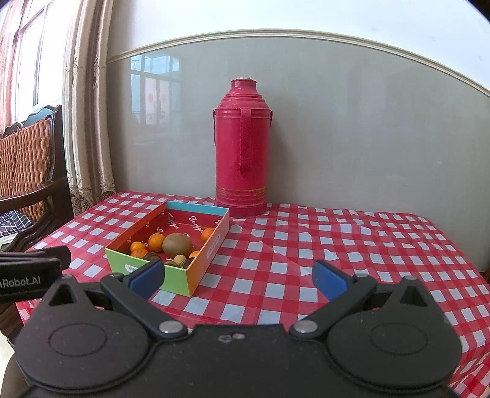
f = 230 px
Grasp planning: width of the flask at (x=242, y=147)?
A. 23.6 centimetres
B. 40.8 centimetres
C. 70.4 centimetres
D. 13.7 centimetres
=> D
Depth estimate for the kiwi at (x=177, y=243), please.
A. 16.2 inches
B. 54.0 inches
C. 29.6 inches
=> A
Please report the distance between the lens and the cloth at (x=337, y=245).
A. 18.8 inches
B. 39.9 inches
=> A
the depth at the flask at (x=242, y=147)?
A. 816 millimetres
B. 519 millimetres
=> B
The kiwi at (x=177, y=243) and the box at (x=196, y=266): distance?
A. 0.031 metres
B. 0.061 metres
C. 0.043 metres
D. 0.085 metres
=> D
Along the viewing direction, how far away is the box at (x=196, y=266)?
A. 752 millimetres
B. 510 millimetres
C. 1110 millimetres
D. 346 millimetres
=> D
